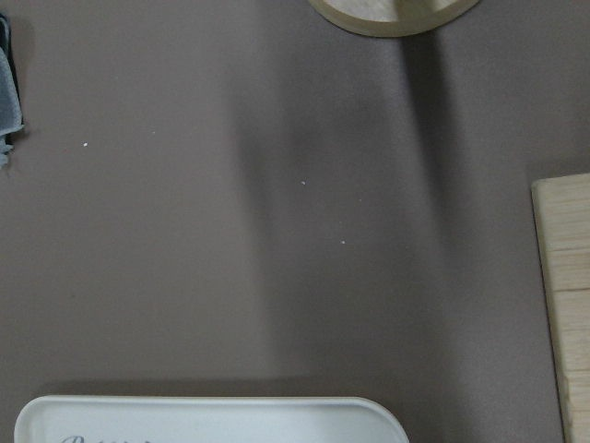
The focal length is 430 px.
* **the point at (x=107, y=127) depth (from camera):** 33.6 cm
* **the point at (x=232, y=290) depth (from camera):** 30.7 cm
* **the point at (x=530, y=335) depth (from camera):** 25.7 cm
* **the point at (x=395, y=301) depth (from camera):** 27.8 cm
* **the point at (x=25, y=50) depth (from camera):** 35.6 cm
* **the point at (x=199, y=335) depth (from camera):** 31.4 cm
